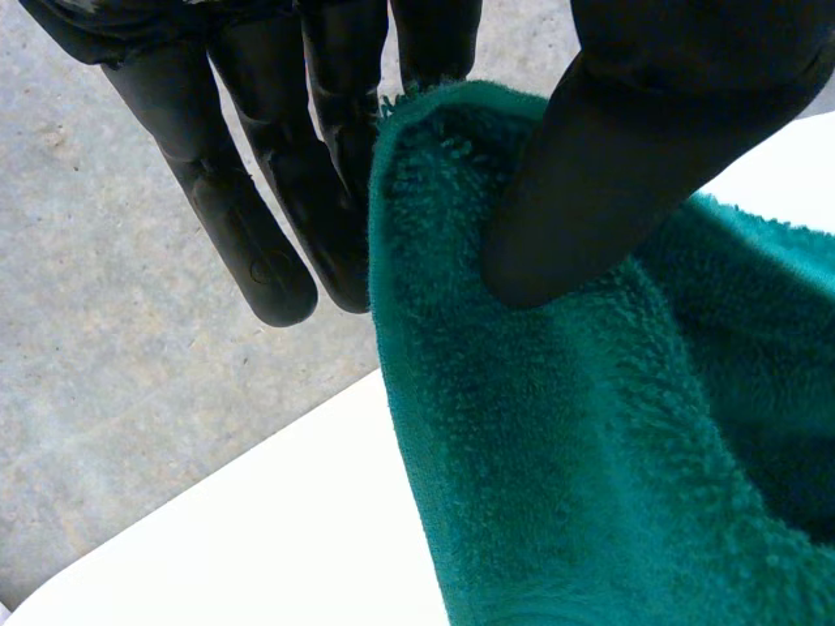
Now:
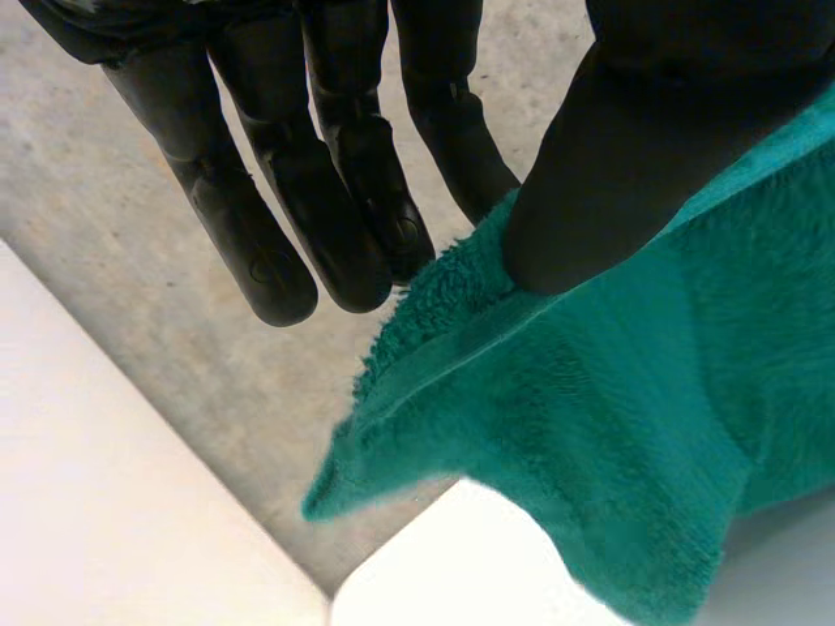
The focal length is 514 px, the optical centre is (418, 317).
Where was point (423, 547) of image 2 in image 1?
[137, 553]
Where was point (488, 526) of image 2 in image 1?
[212, 536]
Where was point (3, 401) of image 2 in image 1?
out of view
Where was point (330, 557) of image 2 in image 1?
[25, 557]
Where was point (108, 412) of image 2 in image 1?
out of view
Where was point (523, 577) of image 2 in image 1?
[217, 607]
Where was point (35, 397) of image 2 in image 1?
out of view
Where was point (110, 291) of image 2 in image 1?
out of view
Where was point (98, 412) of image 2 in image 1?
out of view
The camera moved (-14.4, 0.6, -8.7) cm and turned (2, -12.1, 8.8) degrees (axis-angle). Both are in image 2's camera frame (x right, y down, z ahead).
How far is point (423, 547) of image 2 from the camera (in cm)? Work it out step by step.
Same point in image 1: (137, 553)
Lens distortion: small
Without the rotation = (137, 553) rotated by (-2, 12.1, -8.8) degrees = (298, 585)
Shift in x = 298 - 423 = -125 px
Pixels from centre = 298 - 418 = -120 px
Depth = (focal length * move right - pixels from centre * move ahead) / shift = (514 * (-14.4) - (-120) * (-8.7)) / (-125) = (-7401.6 - 1044) / (-125) = -8445.6 / (-125) = 67.6 cm
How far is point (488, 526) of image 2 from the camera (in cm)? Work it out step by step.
Same point in image 1: (212, 536)
Lens distortion: small
Without the rotation = (212, 536) rotated by (-2, 12.1, -8.8) degrees = (362, 565)
Shift in x = 362 - 488 = -126 px
Pixels from centre = 362 - 418 = -56 px
Depth = (focal length * move right - pixels from centre * move ahead) / shift = (514 * (-14.4) - (-56) * (-8.7)) / (-126) = (-7401.6 - 487.2) / (-126) = -7888.8 / (-126) = 62.6 cm
